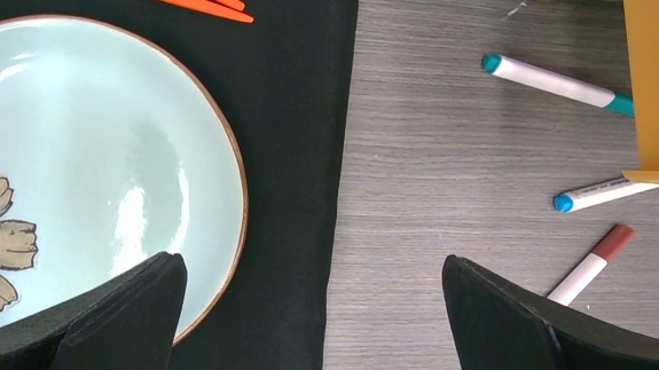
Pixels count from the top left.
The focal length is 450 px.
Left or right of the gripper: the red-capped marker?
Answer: right
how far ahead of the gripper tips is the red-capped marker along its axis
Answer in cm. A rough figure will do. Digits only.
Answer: 10
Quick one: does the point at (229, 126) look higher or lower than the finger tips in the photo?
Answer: higher
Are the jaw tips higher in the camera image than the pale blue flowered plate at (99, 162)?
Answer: no
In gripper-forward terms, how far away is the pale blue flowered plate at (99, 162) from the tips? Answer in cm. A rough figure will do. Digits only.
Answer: 11
